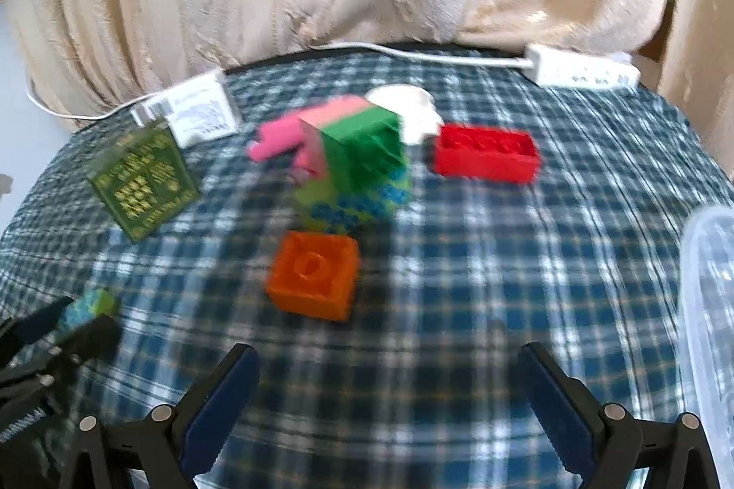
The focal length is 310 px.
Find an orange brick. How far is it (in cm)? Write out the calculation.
Location: (313, 274)
Edge pixels: (305, 314), (320, 234)
Size in pixels = sqrt((320 - 305)^2 + (314 - 234)^2) = 81 px
Real size ≈ 3.5 cm
Distance = focal length * real size / size in pixels = 310 * 3.5 / 81 = 13.4 cm
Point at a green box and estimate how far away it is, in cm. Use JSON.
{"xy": [363, 146], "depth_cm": 12.2}
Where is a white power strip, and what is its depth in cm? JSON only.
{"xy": [555, 66], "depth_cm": 26.0}
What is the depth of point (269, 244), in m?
0.16
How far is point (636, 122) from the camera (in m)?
0.24
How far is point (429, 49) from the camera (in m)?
0.34
